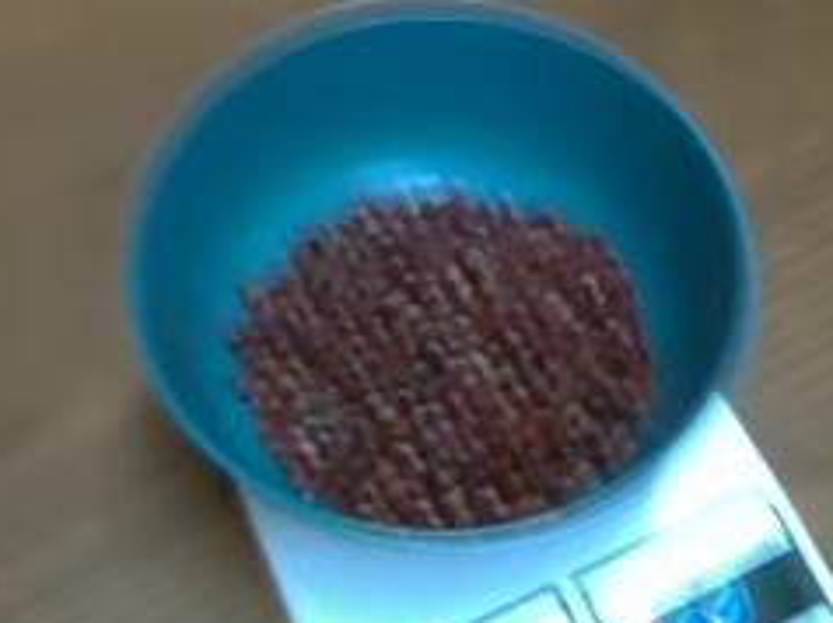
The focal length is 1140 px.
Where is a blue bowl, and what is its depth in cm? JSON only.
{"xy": [404, 96], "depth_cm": 37.1}
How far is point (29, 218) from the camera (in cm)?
42.7
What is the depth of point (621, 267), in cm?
36.8
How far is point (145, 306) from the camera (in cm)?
29.5
